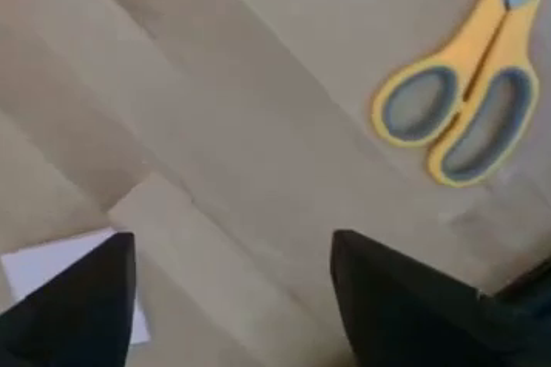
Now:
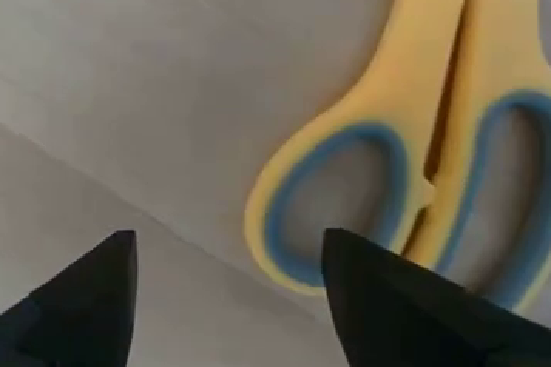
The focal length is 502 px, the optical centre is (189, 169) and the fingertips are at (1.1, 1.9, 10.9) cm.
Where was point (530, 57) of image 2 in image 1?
[521, 54]
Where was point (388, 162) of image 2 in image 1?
[446, 87]
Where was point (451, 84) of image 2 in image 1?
[485, 58]
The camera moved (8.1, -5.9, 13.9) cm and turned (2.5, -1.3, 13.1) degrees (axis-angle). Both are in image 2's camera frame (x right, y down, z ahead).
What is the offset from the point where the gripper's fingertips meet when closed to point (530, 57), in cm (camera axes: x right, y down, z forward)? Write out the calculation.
Match in image 1: (521, 54)
Lens distortion: small
Without the rotation = (521, 54) rotated by (-2.5, 1.3, -13.1) degrees = (501, 2)
Disparity in y = 2 - 57 = -55 px
Pixels from centre = 2 - 169 = -167 px
Depth = (focal length × move down - pixels from centre × move ahead) / disparity = (502 × (-5.9) - (-167) × 13.9) / (-55) = (-2961.8 - (-2321.3)) / (-55) = -640.5 / (-55) = 11.6 cm
Right of the camera = (x - centre x) × depth / focal length = (530 - 189) × 11.6 / 502 = 7.9 cm
Down from the camera = (y - centre y) × depth / focal length = (57 - 169) × 11.6 / 502 = -2.6 cm
From the fingertips = (right, down, depth) - fingertips = (7.9, -2.6, 11.6) - (1.1, 1.9, 10.9) = (6.8, -4.5, 0.7) cm
Would the fingertips close on that exact spot? no
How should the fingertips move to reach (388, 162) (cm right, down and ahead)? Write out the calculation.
Match in image 1: (446, 87)
Lens distortion: small
Without the rotation = (446, 87) rotated by (-2.5, 1.3, -13.1) degrees = (435, 51)
Disparity in y = 51 - 162 = -111 px
Pixels from centre = 51 - 169 = -118 px
Depth = (focal length × move down - pixels from centre × move ahead) / disparity = (502 × (-5.9) - (-118) × 13.9) / (-111) = (-2961.8 - (-1640.2)) / (-111) = -1321.6 / (-111) = 11.9 cm
Right of the camera = (x - centre x) × depth / focal length = (388 - 189) × 11.9 / 502 = 4.7 cm
Down from the camera = (y - centre y) × depth / focal length = (162 - 169) × 11.9 / 502 = -0.2 cm
From the fingertips = (right, down, depth) - fingertips = (4.7, -0.2, 11.9) - (1.1, 1.9, 10.9) = (3.6, -2.1, 1.0) cm
Would the fingertips close on that exact spot? no
